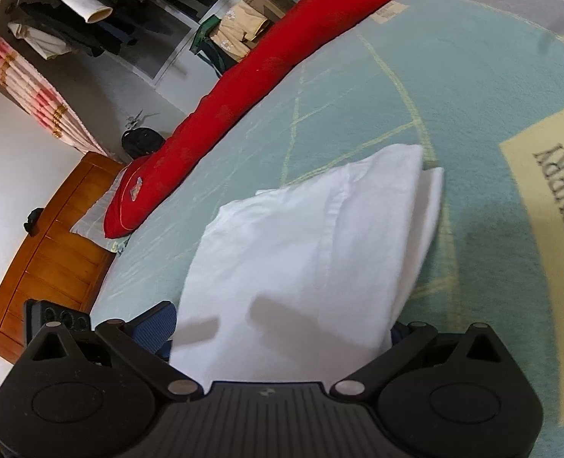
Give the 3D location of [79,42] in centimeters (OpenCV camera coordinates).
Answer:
(-136.6, -131.4, 123.7)

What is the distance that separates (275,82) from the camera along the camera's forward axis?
649 mm

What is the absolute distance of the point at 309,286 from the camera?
0.488ft

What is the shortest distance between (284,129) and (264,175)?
0.10 m

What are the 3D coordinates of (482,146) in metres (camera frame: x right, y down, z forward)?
(0.132, -0.056, 0.146)

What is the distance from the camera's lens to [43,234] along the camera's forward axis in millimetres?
1174

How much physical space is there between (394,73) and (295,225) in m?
0.23

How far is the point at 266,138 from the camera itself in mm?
451

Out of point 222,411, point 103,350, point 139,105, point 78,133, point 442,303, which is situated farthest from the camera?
point 139,105

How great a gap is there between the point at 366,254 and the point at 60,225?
1.74 metres

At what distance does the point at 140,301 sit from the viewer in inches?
19.23

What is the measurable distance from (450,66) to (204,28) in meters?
1.78

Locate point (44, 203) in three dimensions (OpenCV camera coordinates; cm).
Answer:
(-144.8, -17.3, 127.3)

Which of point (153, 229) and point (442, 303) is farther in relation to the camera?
point (153, 229)

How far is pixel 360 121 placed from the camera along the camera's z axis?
273 mm

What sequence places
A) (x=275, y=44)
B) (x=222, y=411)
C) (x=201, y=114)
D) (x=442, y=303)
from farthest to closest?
(x=201, y=114), (x=275, y=44), (x=442, y=303), (x=222, y=411)

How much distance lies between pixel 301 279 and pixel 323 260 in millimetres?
17

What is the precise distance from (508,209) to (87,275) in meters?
1.68

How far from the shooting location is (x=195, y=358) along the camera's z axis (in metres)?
0.19

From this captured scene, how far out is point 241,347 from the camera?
0.542ft

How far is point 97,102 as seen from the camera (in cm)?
186.6

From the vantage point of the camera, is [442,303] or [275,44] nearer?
[442,303]

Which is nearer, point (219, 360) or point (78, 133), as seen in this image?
point (219, 360)
